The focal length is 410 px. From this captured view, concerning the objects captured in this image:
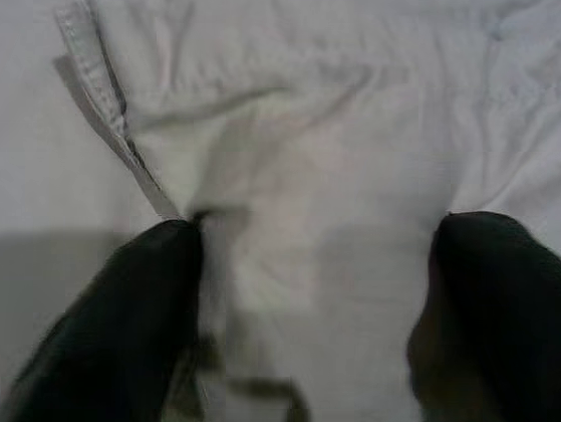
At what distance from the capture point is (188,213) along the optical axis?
0.098 metres

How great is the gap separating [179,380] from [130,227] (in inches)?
1.47

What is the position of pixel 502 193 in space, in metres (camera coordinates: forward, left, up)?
(0.102, -0.057, 0.004)

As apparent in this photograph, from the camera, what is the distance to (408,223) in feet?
0.296

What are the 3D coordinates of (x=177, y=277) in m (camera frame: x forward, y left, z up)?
(0.080, 0.020, -0.013)

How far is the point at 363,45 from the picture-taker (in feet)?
0.343

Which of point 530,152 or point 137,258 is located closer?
point 137,258

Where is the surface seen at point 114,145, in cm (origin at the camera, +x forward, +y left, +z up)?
(10.2, 4.1, 1.6)

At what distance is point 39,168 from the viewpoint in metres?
0.103

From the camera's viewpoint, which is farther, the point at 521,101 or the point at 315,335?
the point at 521,101

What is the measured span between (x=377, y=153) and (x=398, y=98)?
0.017 m

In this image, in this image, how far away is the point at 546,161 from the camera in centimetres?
10.7

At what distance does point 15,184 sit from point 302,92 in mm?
73

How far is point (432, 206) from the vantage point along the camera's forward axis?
94 millimetres

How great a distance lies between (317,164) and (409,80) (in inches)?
1.40

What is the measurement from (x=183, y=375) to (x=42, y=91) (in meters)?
0.080

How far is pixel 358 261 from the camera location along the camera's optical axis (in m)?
0.087

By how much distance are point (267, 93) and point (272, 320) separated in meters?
0.052

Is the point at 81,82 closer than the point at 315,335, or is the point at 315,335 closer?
the point at 315,335

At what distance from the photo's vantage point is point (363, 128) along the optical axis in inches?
3.78

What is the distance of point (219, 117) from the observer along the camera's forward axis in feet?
0.325
